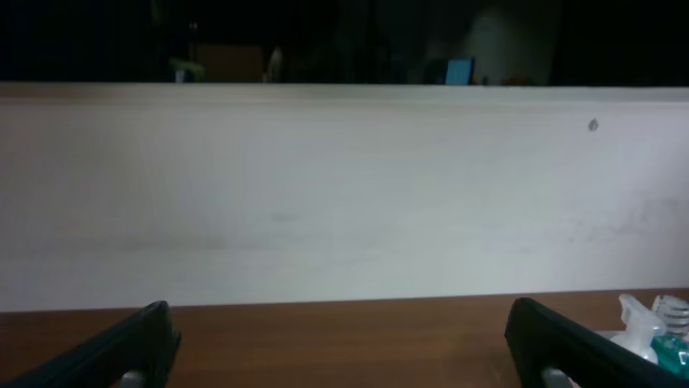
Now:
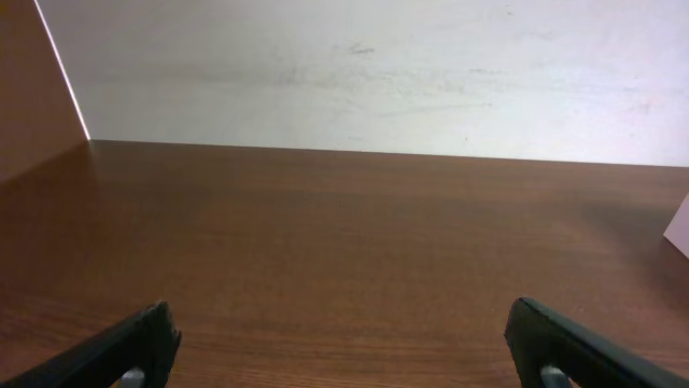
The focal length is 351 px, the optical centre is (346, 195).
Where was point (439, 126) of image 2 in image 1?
[366, 275]
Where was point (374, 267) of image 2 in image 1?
out of view
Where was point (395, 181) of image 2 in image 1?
[328, 342]
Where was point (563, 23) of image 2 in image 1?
[457, 189]
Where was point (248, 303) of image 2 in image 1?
out of view
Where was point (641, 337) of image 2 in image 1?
out of view
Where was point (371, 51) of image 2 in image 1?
[298, 217]
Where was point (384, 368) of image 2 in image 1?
out of view
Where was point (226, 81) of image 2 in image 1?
[157, 249]
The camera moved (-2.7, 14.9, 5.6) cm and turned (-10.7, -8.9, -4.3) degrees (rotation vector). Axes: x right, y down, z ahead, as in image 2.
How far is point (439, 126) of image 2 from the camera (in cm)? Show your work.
Same point in image 1: (366, 275)
Lens distortion: small
Corrected for the turn = (366, 275) rotated by (10.7, 8.9, 4.3) degrees = (417, 212)
Shift in y = 212 - 126 = 86 px
Pixels from centre = 212 - 195 = 17 px
Depth = (focal length · move down - pixels from centre · move ahead) / shift = (351 · 14.9 - 17 · 5.6) / 86 = (5229.9 - 95.2) / 86 = 5134.7 / 86 = 59.7 cm
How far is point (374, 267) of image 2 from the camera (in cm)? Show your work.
Same point in image 1: out of view, so can't triangulate
Depth ≈ 36.6 cm
